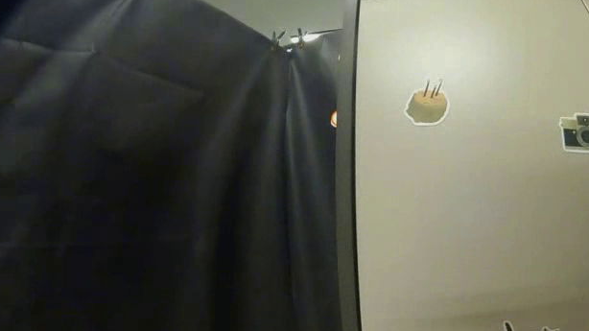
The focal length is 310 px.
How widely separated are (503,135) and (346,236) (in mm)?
160

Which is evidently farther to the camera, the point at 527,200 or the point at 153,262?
the point at 153,262

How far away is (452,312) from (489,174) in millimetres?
132

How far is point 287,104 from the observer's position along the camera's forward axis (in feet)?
3.305

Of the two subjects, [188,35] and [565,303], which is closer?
[565,303]

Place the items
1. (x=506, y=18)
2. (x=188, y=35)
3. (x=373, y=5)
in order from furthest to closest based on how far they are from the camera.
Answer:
(x=188, y=35)
(x=373, y=5)
(x=506, y=18)

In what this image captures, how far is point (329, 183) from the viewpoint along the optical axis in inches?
34.91

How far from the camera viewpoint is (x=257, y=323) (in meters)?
0.744

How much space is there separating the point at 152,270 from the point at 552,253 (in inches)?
25.00

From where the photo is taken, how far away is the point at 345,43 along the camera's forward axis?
28.6 cm

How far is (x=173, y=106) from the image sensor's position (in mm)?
640

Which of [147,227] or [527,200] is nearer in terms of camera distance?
[527,200]

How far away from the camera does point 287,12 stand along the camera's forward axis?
106.1cm

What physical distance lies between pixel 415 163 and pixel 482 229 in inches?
3.16

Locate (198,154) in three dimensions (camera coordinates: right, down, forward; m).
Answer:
(-0.228, -0.033, 0.697)

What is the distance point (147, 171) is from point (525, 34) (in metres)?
0.639

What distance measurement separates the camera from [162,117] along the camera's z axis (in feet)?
2.017

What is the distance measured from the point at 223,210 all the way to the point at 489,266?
0.645 m

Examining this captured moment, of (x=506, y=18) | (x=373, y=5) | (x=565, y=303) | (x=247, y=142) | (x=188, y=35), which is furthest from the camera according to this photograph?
(x=247, y=142)

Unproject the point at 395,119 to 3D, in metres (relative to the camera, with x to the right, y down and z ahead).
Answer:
(0.082, -0.045, 0.245)

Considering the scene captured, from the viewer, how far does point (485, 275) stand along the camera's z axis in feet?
0.609

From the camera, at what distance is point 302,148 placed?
949mm

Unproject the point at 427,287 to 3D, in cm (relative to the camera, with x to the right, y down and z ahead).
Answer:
(10.0, 10.9, 20.6)
